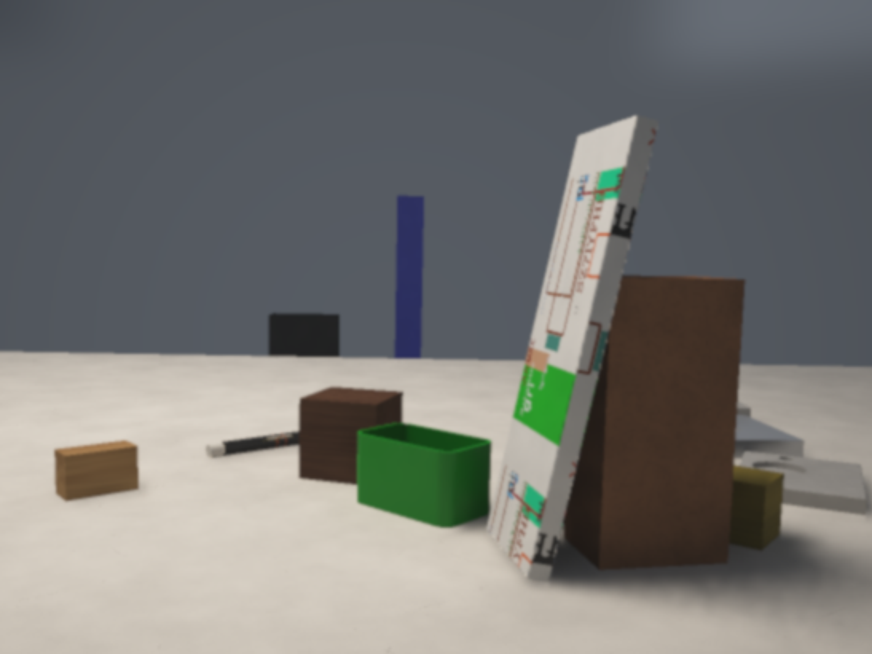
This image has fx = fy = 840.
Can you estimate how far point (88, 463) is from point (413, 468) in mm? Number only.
186
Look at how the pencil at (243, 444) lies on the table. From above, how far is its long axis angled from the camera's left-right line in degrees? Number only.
41
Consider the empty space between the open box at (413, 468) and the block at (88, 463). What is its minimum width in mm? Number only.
130
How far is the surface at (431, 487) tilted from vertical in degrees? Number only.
0
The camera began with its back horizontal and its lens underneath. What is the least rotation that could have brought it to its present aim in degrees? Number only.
85
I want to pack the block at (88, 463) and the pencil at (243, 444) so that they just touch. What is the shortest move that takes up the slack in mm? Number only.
70
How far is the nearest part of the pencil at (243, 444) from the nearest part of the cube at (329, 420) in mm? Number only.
46
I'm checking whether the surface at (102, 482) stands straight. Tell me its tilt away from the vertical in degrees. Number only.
0
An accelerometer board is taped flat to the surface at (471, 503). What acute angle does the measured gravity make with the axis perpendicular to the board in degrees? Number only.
90
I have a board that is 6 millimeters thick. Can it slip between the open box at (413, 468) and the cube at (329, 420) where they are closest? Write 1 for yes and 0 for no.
1
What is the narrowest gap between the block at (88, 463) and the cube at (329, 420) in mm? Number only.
96
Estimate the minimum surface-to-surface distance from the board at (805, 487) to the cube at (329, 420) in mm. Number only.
203
